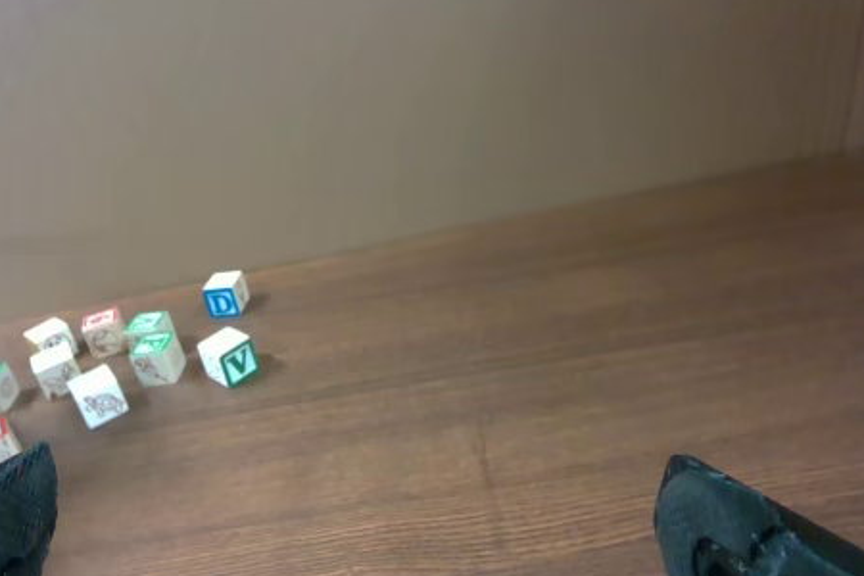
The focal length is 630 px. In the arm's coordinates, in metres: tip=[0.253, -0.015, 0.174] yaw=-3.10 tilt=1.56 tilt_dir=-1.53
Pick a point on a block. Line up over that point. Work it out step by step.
Block: pixel (229, 352)
Going straight down, the gripper lands: below the image
Error right in the image ~ -0.126 m
Error up in the image ~ 0.302 m
Image right, in the arm's axes = (cos(yaw), sin(yaw)) = (cos(-3.10), sin(-3.10)) = (-0.999, -0.042)
Image up, in the arm's axes = (-sin(yaw), cos(yaw)) = (0.042, -0.999)
Move = error right * image right + error up * image up = -0.126 * (-0.999, -0.042) + 0.302 * (0.042, -0.999) = (0.139, -0.296) m
Target = tip + move = (0.253, -0.015) + (0.139, -0.296) = (0.392, -0.311) m
Distance to move = sqrt(0.139**2 + (-0.296)**2) = 0.327 m
Lined up to begin with (within 0.02 m)? 0.327 >= 0.02, so no
